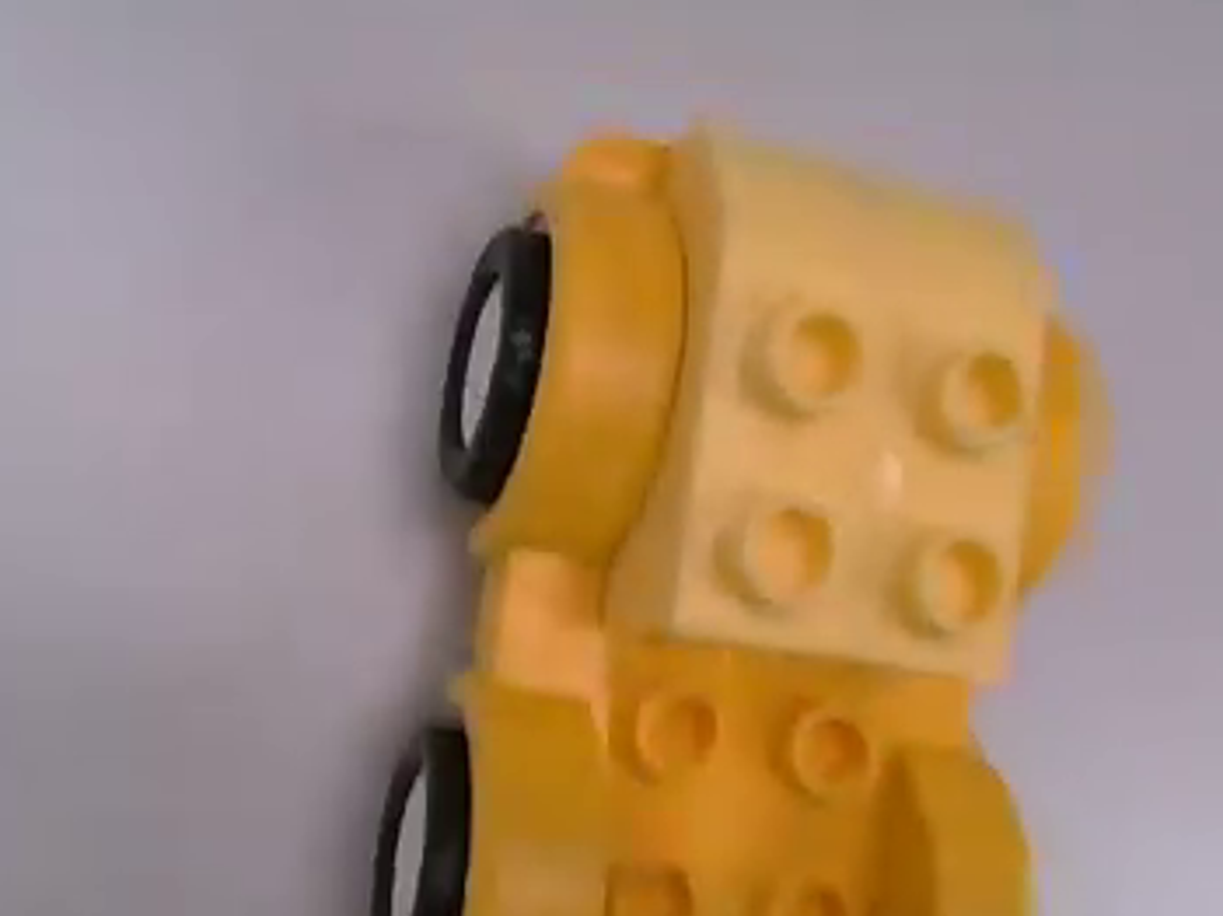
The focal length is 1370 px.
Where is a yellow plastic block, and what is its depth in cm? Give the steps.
Position in the image: (836, 501)
Edges: (804, 653), (872, 182)
Span in the image = √((872 - 804)² + (653 - 182)²) = 476 px
Physical span ≈ 4.3 cm
Depth = focal length · physical span / span in the image = 1370 · 4.3 / 476 = 12.4 cm
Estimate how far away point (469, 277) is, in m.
0.148
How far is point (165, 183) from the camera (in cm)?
13.8
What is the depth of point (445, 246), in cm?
14.7
